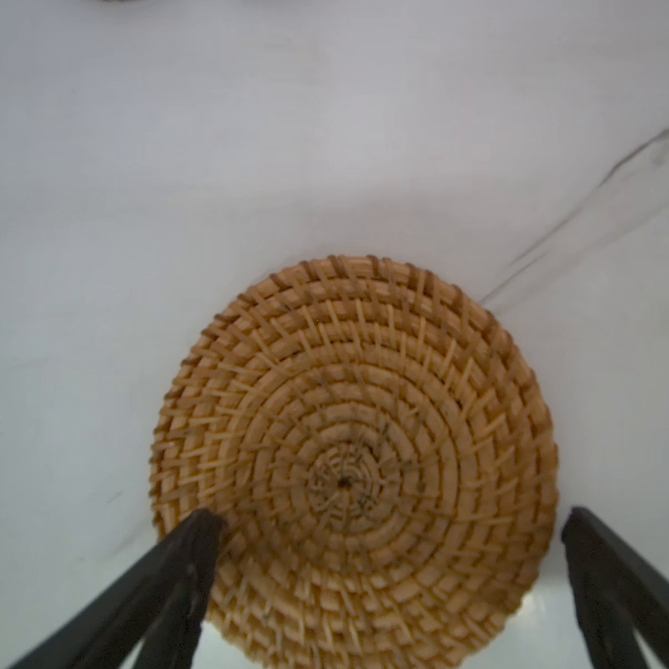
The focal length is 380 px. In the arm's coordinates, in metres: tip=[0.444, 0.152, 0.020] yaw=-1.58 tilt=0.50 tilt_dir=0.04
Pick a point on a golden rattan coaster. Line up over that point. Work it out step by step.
Golden rattan coaster: pixel (356, 462)
Where the gripper would land: (391, 534)
Error right in the image ~ -0.009 m
Error up in the image ~ 0.017 m
Image right, in the arm's axes = (cos(yaw), sin(yaw)) = (cos(-1.58), sin(-1.58)) = (-0.009, -1.000)
Image up, in the arm's axes = (-sin(yaw), cos(yaw)) = (1.000, -0.009)
Move = error right * image right + error up * image up = -0.009 * (-0.009, -1.000) + 0.017 * (1.000, -0.009) = (0.017, 0.009) m
Target = tip + move = (0.444, 0.152) + (0.017, 0.009) = (0.461, 0.161) m
Distance to move = sqrt(0.017**2 + 0.009**2) = 0.019 m
Lined up already (within 0.02 m)? 0.019 < 0.02, so yes
